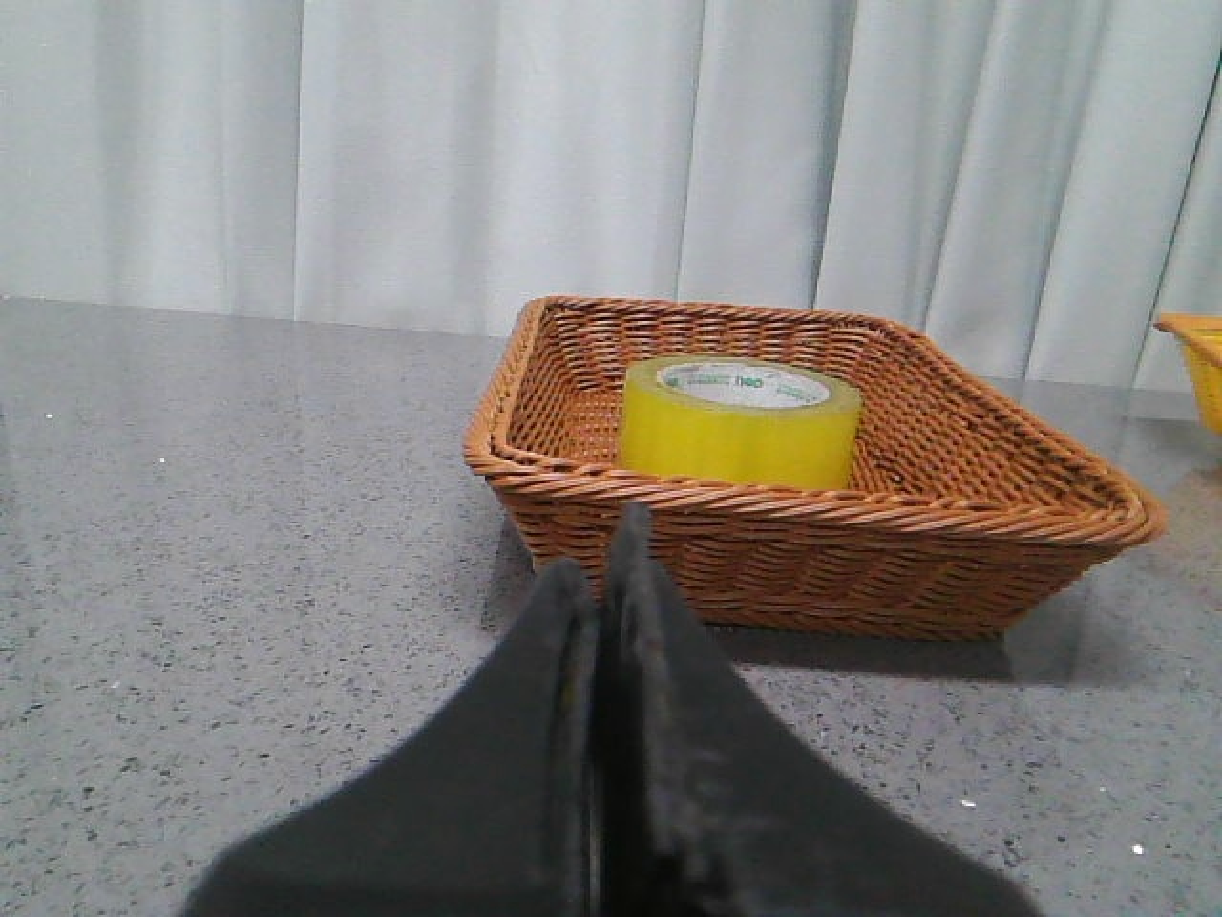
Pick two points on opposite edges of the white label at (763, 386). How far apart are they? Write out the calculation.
Physical size: about 8.3 cm
Opposite edges: (657, 376), (830, 393)
Size in pixels = sqrt((830 - 657)^2 + (393 - 376)^2) = 174 px
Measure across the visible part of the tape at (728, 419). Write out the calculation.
Physical size: about 10.4 cm
Opposite edges: (624, 408), (854, 431)
Size in pixels = sqrt((854 - 624)^2 + (431 - 408)^2) = 231 px
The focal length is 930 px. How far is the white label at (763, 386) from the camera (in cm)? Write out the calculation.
Distance = focal length * physical size / size in pixels = 930 * 8.3 / 174 = 44.4 cm
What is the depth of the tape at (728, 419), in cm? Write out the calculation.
Distance = focal length * physical size / size in pixels = 930 * 10.4 / 231 = 41.9 cm
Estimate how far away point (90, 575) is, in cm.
35.0
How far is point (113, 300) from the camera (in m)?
0.782
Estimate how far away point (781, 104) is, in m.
0.735
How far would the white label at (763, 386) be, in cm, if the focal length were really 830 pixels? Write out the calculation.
Distance = focal length * physical size / size in pixels = 830 * 8.3 / 174 = 39.6 cm
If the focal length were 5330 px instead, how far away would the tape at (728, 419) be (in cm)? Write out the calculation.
Distance = focal length * physical size / size in pixels = 5330 * 10.4 / 231 = 240.0 cm
